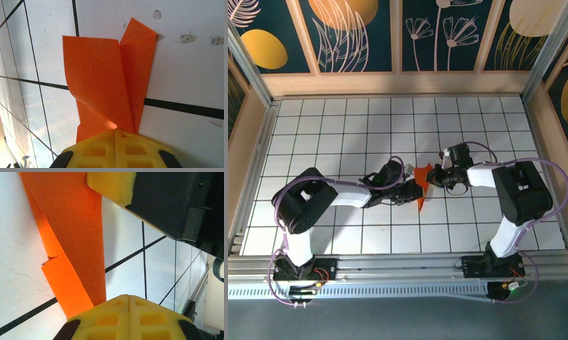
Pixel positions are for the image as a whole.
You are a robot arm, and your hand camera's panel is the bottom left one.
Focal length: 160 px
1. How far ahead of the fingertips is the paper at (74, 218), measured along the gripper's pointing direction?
0.025 m
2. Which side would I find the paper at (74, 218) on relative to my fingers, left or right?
left
